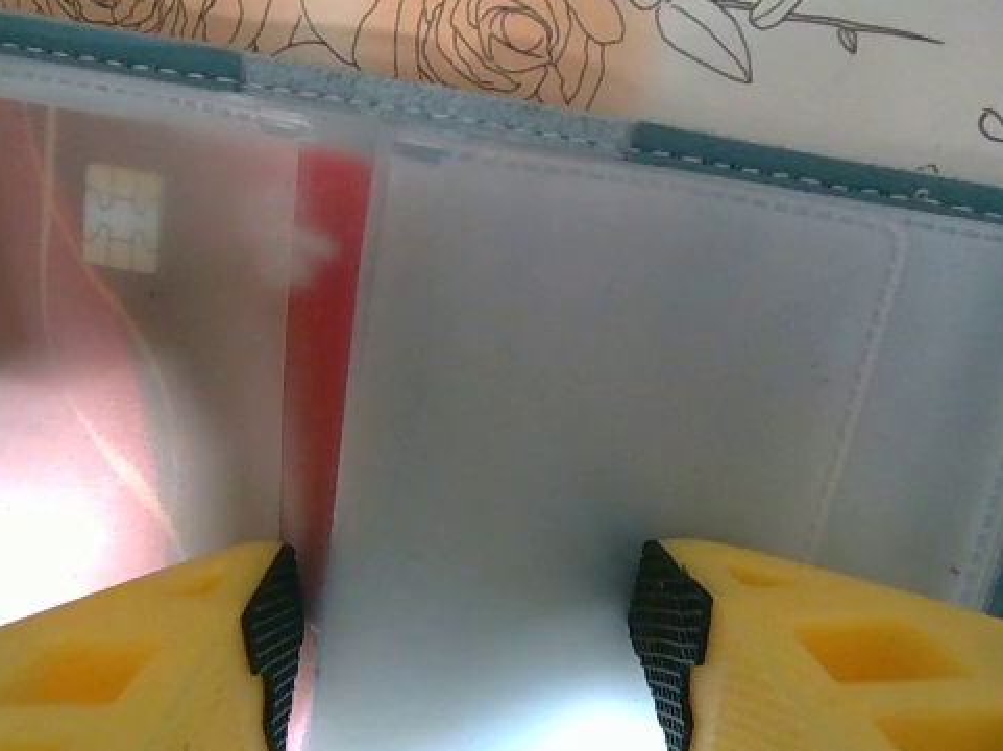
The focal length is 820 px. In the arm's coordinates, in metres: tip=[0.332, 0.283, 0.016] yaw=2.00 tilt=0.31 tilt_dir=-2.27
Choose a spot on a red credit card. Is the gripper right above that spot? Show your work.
Red credit card: pixel (63, 307)
Spot straight below the gripper: (477, 574)
Gap right in the picture ≈ -0.044 m
Gap up in the picture ≈ 0.032 m
Picture right, in the arm's axes = (cos(yaw), sin(yaw)) = (cos(2.00), sin(2.00)) = (-0.416, 0.909)
Picture up, in the arm's axes = (-sin(yaw), cos(yaw)) = (-0.909, -0.416)
Move = gap right × picture right + gap up × picture up = -0.044 × (-0.416, 0.909) + 0.032 × (-0.909, -0.416) = (-0.011, -0.053) m
Goal = tip + move = (0.332, 0.283) + (-0.011, -0.053) = (0.321, 0.230) m
Length of the move = √((-0.011)² + (-0.053)²) = 0.054 m
Lined up (within 0.02 m)? 0.054 ≥ 0.02, so no
